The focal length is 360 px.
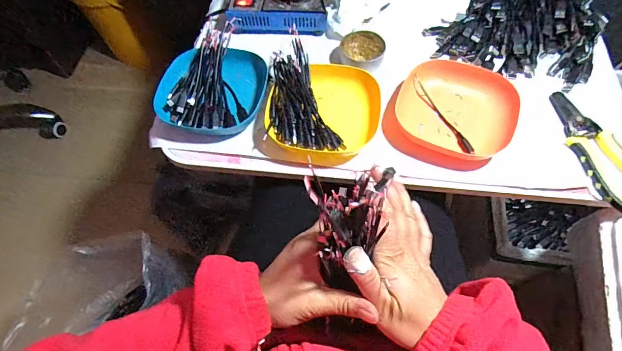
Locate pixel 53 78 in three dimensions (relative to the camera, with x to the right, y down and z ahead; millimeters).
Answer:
(-909, -343, 1256)

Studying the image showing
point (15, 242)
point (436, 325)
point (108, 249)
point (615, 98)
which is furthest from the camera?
point (15, 242)

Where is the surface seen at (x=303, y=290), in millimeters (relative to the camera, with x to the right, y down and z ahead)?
(-7, 99, 305)

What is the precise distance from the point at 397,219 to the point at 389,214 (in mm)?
14

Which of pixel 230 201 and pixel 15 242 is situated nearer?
pixel 230 201

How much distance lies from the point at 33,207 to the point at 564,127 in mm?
1473

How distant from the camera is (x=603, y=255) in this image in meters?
0.42

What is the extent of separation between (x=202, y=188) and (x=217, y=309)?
63.2 centimetres

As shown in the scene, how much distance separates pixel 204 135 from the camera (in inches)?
17.89

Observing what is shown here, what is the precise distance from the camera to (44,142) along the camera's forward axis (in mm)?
1181

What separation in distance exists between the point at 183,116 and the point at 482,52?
16.39 inches

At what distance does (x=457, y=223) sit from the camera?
0.75m

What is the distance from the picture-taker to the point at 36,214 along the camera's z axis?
1208mm

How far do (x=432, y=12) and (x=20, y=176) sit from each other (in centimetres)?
129.7

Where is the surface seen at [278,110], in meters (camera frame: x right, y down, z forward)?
(-0.041, -0.081, 0.446)

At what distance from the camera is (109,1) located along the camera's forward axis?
107.9cm

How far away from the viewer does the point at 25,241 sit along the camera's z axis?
1.17 metres

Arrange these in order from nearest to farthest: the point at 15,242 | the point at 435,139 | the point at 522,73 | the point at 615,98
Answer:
1. the point at 435,139
2. the point at 522,73
3. the point at 615,98
4. the point at 15,242

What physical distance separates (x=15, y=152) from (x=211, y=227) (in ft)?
2.43

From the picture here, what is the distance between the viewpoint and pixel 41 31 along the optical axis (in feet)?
3.87

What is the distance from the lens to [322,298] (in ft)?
0.99

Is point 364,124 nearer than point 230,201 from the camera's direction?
Yes

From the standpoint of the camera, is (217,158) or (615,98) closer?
(217,158)
